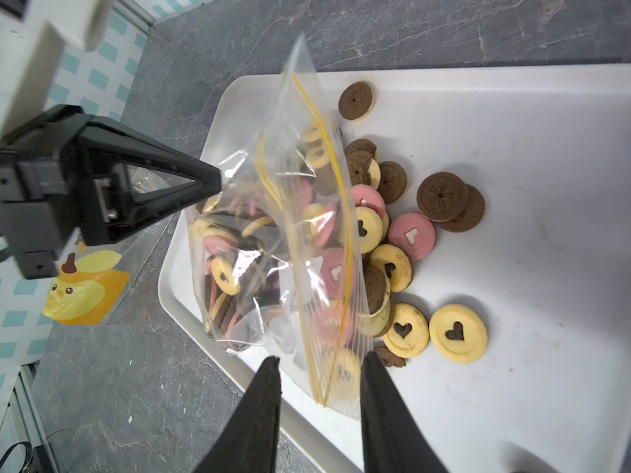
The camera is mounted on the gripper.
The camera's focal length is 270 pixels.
Operator: Tool tip moves 40 mm along its heading. Still short of the tray @ (x=566, y=267) afterwards?
A) No
B) Yes
Robot: B)
Operator: Give the two-axis move, ignoring depth, that centers the gripper on the tray @ (x=566, y=267).
A) 134 mm to the left and 3 mm up
B) 134 mm to the right and 3 mm up
Robot: B)
